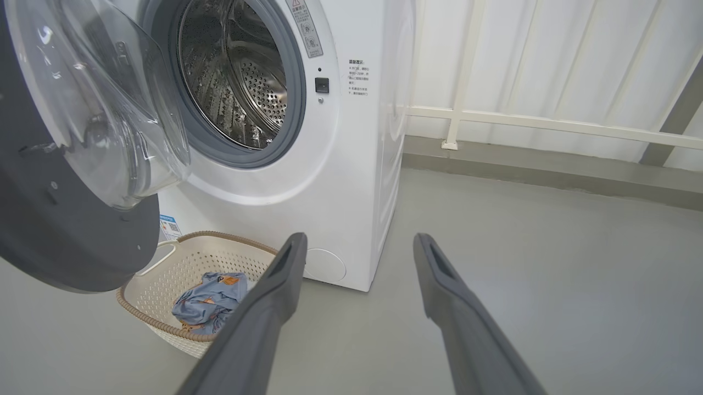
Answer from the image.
deeper object, the spot at (324, 128) vs the spot at (388, 341)	The spot at (388, 341)
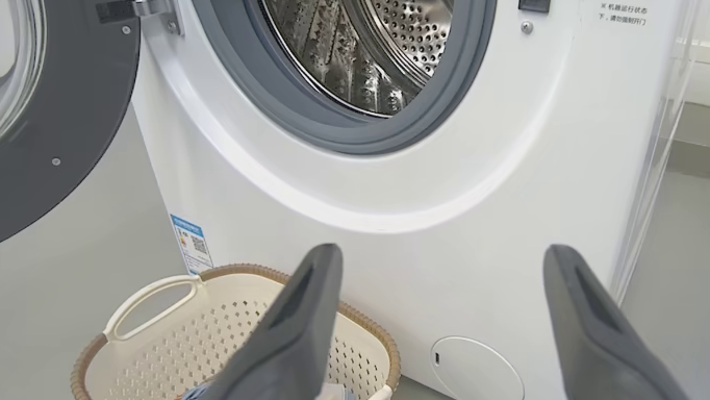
deeper object, the spot at (42, 325) vs the spot at (145, 226)	The spot at (145, 226)
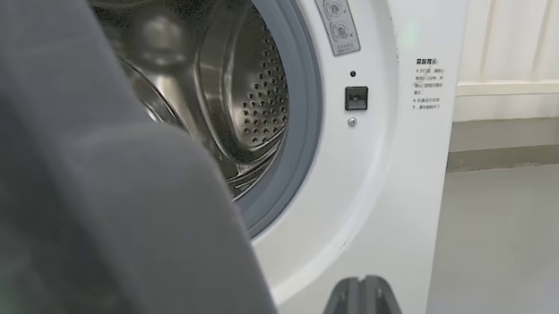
deeper object, the spot at (485, 116) vs the spot at (459, 9)	The spot at (485, 116)
